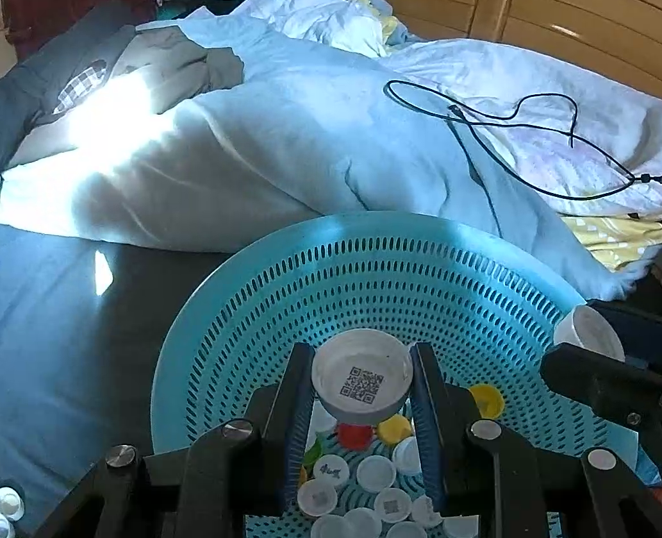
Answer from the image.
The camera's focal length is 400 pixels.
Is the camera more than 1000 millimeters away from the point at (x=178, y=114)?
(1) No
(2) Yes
1
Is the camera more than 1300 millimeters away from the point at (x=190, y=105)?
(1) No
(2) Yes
1
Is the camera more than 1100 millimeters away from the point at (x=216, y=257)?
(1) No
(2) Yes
1
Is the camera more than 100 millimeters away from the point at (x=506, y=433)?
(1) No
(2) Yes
1
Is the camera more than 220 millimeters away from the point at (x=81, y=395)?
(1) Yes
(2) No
1
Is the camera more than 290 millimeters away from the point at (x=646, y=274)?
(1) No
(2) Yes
2
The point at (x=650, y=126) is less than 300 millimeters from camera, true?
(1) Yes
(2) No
2
